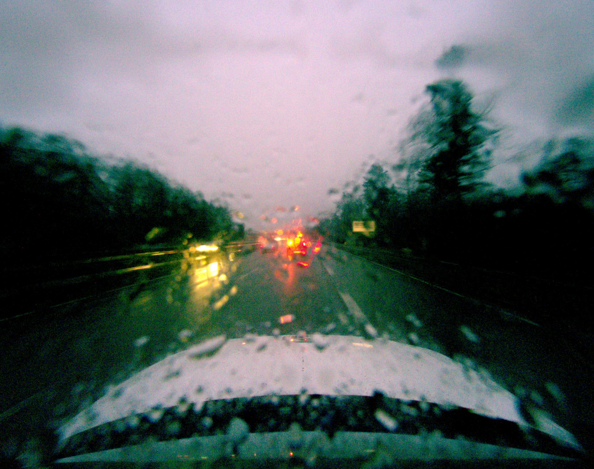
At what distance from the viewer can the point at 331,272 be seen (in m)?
11.3

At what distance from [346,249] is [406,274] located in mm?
32141

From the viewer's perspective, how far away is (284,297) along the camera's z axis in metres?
6.72

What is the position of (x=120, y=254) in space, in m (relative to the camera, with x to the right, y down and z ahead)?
(-7.00, 0.78, 10.47)

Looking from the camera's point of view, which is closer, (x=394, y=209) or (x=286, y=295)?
(x=286, y=295)

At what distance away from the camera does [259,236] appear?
2825 cm

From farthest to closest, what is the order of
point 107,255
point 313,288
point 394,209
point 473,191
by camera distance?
point 394,209
point 473,191
point 107,255
point 313,288

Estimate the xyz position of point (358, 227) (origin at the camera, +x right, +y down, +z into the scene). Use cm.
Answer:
(1020, -117, 4277)

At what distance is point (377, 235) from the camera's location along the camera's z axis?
42.4 meters

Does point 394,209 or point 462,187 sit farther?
point 394,209

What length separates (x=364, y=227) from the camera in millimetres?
42755

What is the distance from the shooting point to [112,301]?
6.88m

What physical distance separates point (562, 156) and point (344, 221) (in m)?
30.5

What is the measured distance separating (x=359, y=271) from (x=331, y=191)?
13.7 metres

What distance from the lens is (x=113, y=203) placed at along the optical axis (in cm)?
3172

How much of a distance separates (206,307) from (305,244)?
13.7 meters

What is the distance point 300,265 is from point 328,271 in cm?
780

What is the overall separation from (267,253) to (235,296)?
21395 millimetres

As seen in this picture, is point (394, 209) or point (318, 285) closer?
point (318, 285)

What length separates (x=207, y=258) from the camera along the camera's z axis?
19661 mm

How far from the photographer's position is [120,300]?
22.6ft

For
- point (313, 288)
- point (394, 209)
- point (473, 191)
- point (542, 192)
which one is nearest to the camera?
point (313, 288)

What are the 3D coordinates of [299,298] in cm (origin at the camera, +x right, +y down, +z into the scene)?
(8, 160, 661)
